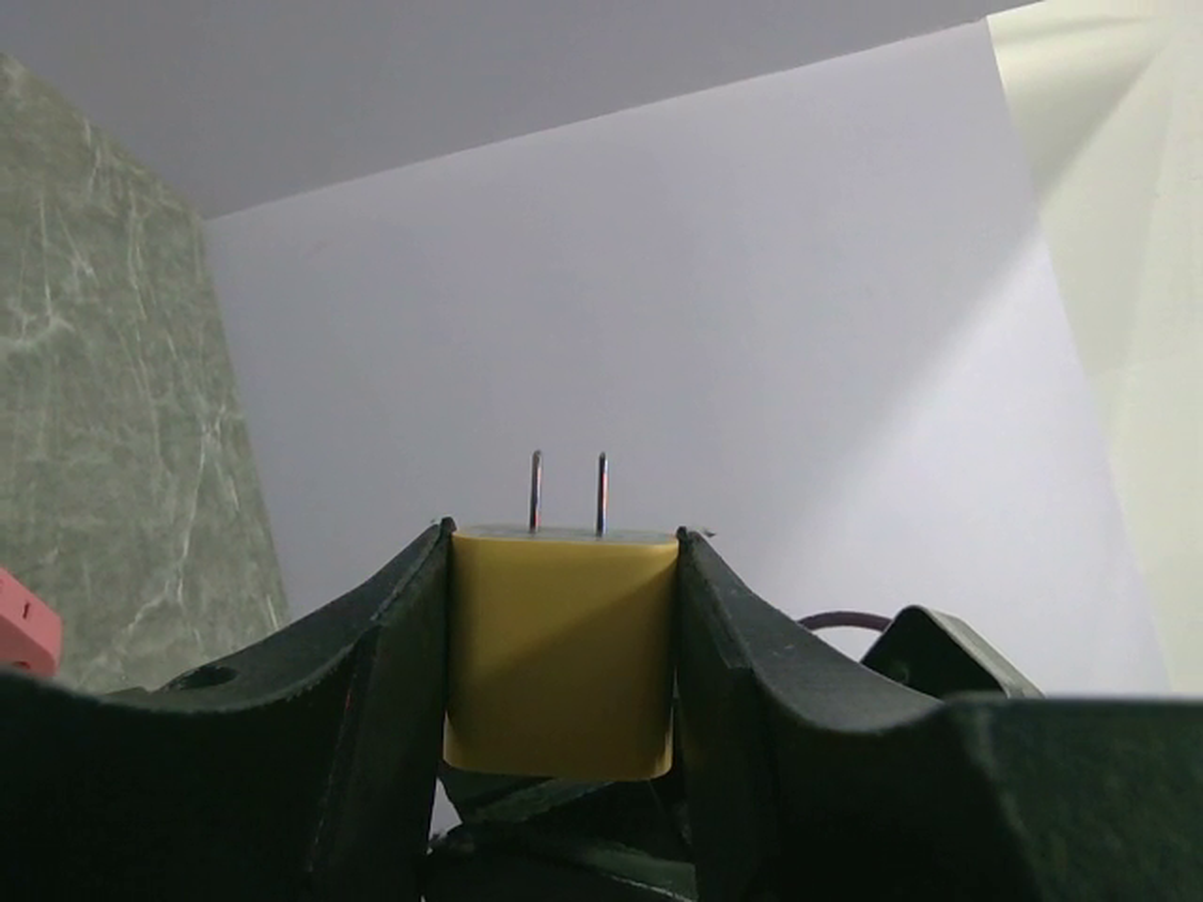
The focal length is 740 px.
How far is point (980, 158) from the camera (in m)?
0.798
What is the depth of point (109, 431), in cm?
48.8
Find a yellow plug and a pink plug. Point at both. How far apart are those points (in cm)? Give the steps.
Yellow plug: pixel (561, 611), depth ≈ 12.7 cm
Pink plug: pixel (31, 628), depth ≈ 22.6 cm
Difference in the image plane ≈ 17.2 cm
Depth difference = 22.6 − 12.7 = 9.9 cm
Total distance = √(difference in the image plane² + depth difference²) = √(17.2² + 9.9²) = 19.8 cm
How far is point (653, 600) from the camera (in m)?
0.127
